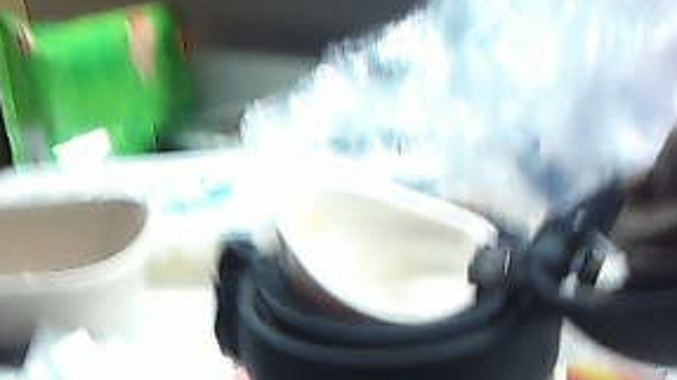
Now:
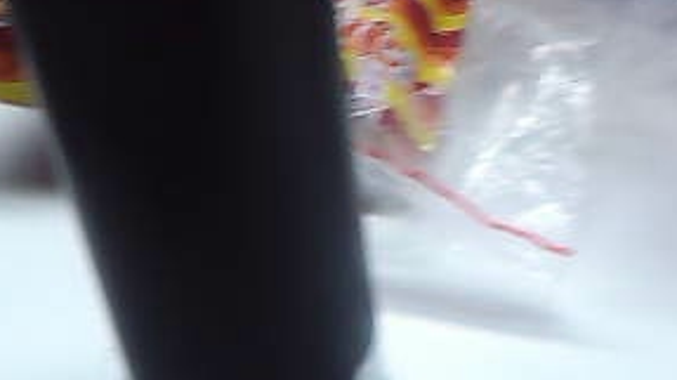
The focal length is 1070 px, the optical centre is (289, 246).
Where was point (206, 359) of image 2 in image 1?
out of view
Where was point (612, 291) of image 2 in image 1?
out of view
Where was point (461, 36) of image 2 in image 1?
out of view
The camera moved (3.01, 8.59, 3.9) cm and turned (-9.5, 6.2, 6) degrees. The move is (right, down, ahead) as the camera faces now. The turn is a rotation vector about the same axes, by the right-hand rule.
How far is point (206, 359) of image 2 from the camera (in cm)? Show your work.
Match in image 1: out of view, so can't triangulate
Depth: about 22.8 cm
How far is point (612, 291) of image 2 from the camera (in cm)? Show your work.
Match in image 1: out of view, so can't triangulate
Depth: about 30.5 cm
